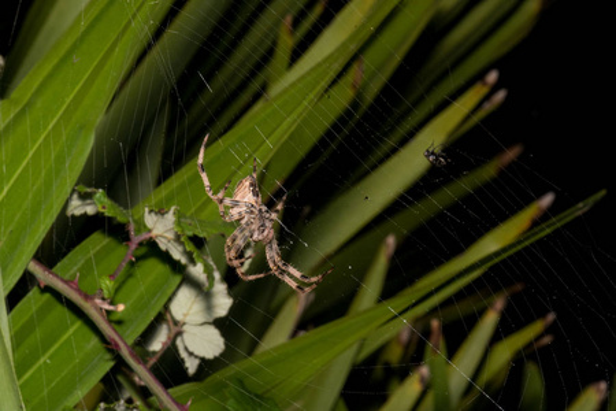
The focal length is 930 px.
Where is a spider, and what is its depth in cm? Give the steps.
Location: (253, 229)
Endpoints: (201, 144), (300, 292)
Size in the image = √((300 − 201)² + (292 − 144)²) = 178 px
Actual size ≈ 4.0 cm
Distance from the camera = focal length × actual size / size in the image = 930 × 4.0 / 178 = 20.9 cm
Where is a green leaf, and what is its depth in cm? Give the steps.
Location: (96, 204)
Endpoints: (70, 197), (132, 218)
Size in the image = √((132 − 70)² + (218 − 197)²) = 65 px
Actual size ≈ 1.1 cm
Distance from the camera = focal length × actual size / size in the image = 930 × 1.1 / 65 = 15.7 cm
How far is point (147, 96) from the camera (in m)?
0.19
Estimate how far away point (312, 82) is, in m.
0.17
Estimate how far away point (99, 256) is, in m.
0.17
